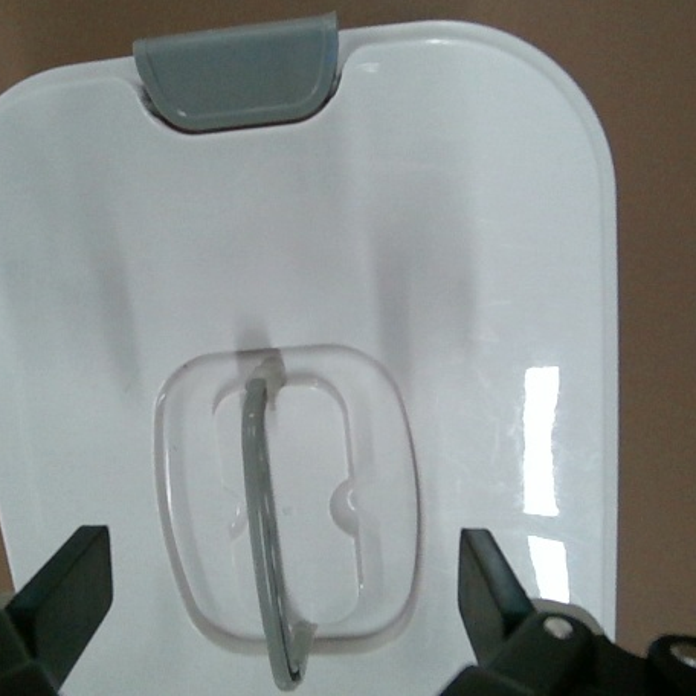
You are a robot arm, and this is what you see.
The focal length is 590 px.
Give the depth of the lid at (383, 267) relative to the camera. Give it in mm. Around 196 millimeters.
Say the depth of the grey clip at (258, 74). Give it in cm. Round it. 18 centimeters from the camera.
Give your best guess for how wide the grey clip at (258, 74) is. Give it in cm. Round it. Roughly 3 centimeters.
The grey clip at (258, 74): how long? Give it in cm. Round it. Estimated 6 centimeters.
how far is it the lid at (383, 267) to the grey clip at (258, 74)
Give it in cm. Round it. 7 centimeters or so.
